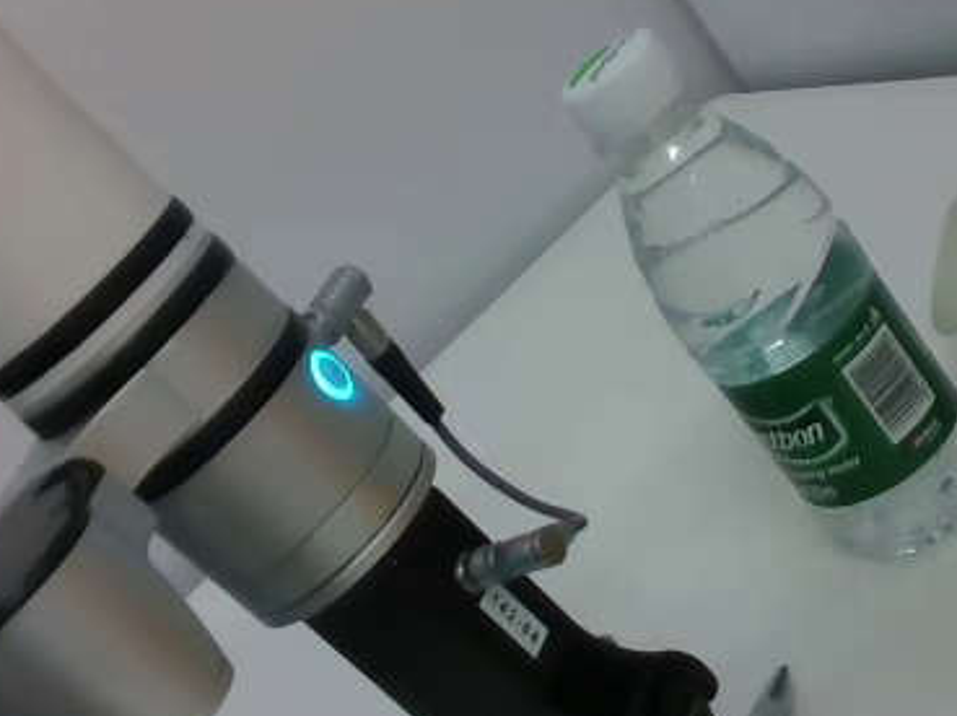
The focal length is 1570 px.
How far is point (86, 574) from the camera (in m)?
0.282
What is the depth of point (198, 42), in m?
0.829
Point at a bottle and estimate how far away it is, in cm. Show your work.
Position in the image: (794, 335)
Endpoints: (600, 50), (942, 538)
Size in pixels = √((942 − 600)² + (538 − 50)²) = 596 px
Real size ≈ 18.1 cm
Distance from the camera = focal length × real size ÷ size in pixels = 1570 × 18.1 ÷ 596 = 47.7 cm
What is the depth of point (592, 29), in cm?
93.4
